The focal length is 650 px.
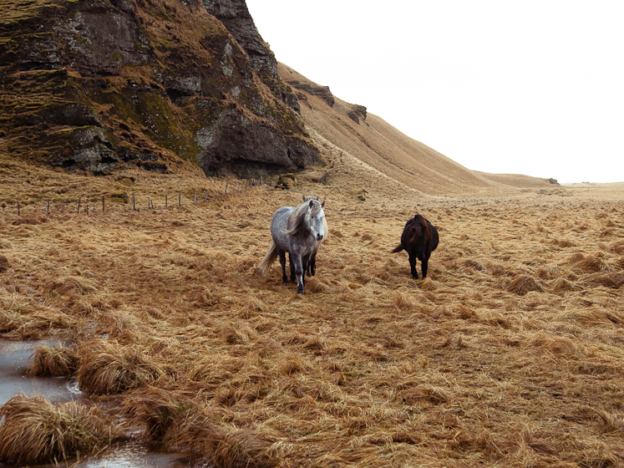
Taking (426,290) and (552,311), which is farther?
(426,290)

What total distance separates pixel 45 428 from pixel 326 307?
6.32 metres

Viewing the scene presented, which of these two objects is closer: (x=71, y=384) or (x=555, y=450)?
(x=555, y=450)

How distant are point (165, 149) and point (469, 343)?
44714mm

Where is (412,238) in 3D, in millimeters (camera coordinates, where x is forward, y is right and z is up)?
(14057, 2170, -101)

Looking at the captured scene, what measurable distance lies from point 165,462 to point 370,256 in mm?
12163

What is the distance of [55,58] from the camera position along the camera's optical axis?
162 ft

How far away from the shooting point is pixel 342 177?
67.1 metres

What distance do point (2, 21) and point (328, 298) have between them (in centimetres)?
5045

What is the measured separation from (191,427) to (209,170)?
49858 mm

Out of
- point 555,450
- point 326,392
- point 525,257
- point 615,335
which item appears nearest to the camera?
point 555,450

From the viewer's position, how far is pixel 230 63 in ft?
213

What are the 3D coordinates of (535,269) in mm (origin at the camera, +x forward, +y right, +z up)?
(14171, 4865, -776)

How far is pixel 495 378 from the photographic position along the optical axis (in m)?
7.34

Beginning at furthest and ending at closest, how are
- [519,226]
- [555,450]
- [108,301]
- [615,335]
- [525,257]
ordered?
1. [519,226]
2. [525,257]
3. [108,301]
4. [615,335]
5. [555,450]

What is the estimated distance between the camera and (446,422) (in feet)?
19.8

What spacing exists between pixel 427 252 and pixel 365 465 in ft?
30.6

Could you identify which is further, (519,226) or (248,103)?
(248,103)

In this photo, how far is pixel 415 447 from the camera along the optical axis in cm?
543

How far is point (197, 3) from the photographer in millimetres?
68807

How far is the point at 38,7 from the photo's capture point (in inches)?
2065

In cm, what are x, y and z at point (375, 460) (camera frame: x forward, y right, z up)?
(520, 51, -182)

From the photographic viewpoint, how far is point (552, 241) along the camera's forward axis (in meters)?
19.7
